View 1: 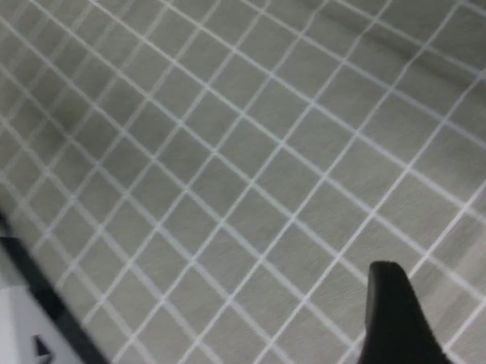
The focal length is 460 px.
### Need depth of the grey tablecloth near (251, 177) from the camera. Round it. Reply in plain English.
The estimated depth of the grey tablecloth near (251, 177) from the camera is 38 centimetres.

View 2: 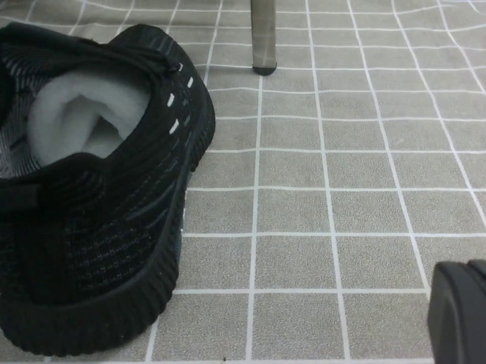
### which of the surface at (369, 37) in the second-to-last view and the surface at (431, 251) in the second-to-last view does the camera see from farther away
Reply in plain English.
Of the surface at (369, 37) in the second-to-last view and the surface at (431, 251) in the second-to-last view, the camera is farther from the surface at (369, 37) in the second-to-last view.

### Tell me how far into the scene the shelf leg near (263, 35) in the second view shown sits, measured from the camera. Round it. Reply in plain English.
Seen from the camera, the shelf leg near (263, 35) in the second view shown lies at a depth of 38 centimetres.

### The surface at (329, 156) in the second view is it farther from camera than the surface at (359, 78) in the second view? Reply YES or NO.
NO

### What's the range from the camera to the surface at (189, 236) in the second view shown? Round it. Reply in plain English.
The surface at (189, 236) in the second view shown lies at roughly 28 centimetres from the camera.

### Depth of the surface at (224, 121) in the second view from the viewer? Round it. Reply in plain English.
The surface at (224, 121) in the second view lies at roughly 36 centimetres from the camera.

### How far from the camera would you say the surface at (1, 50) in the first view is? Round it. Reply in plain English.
Relative to the camera, the surface at (1, 50) in the first view sits at a depth of 55 centimetres.

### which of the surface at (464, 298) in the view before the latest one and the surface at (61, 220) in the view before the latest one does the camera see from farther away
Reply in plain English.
Seen from the camera, of the surface at (464, 298) in the view before the latest one and the surface at (61, 220) in the view before the latest one the further one is the surface at (61, 220) in the view before the latest one.

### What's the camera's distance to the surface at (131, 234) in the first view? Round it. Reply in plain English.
The surface at (131, 234) in the first view is at a depth of 42 centimetres.

